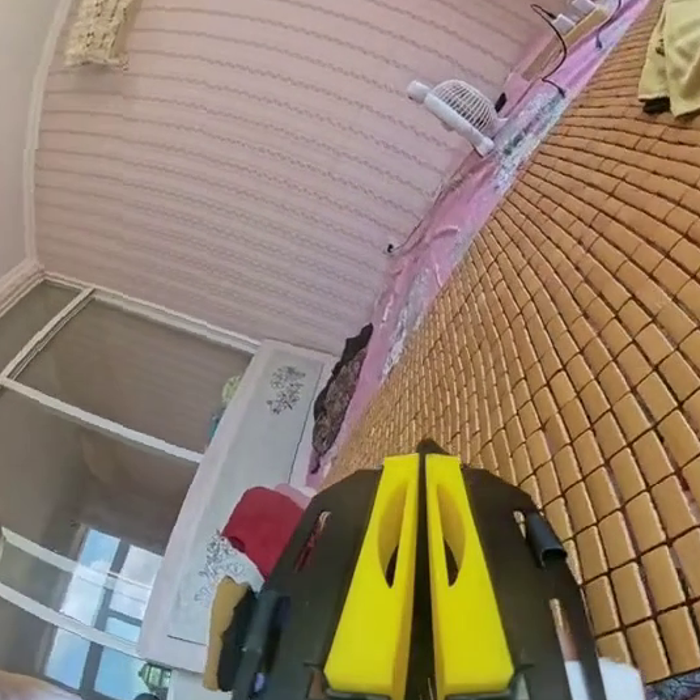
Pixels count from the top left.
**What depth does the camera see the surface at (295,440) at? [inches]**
73.3 inches

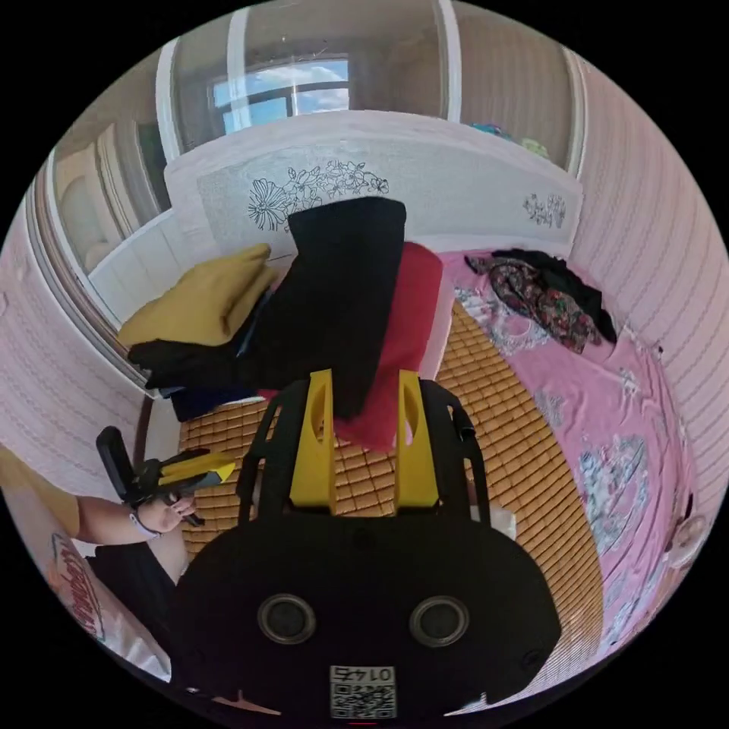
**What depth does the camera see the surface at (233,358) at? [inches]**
13.9 inches

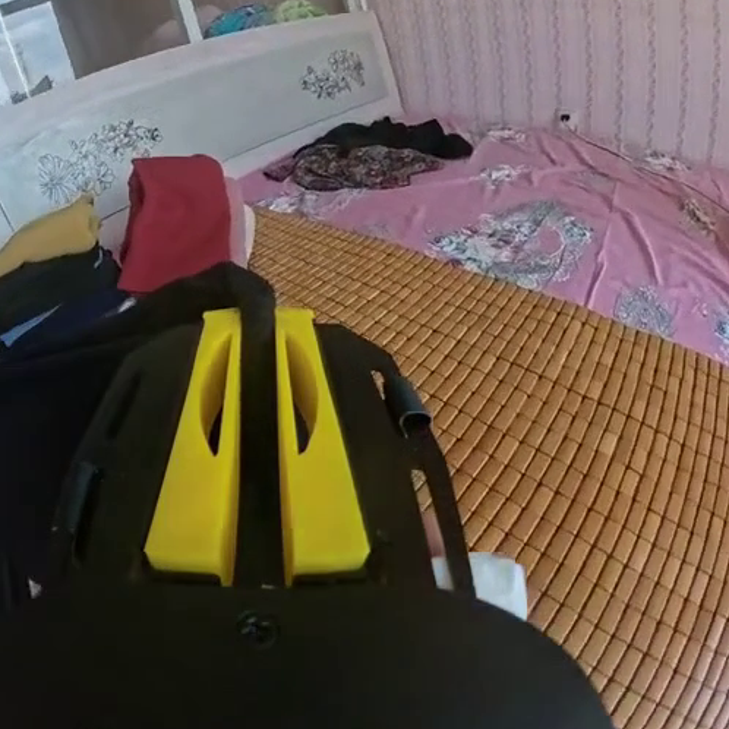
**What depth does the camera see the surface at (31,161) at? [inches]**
31.3 inches

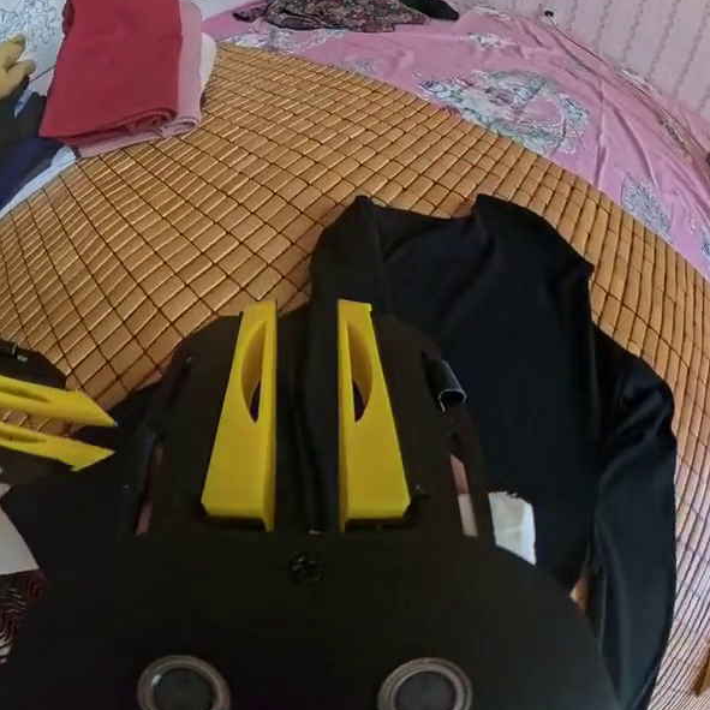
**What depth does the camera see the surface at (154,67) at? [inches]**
13.5 inches

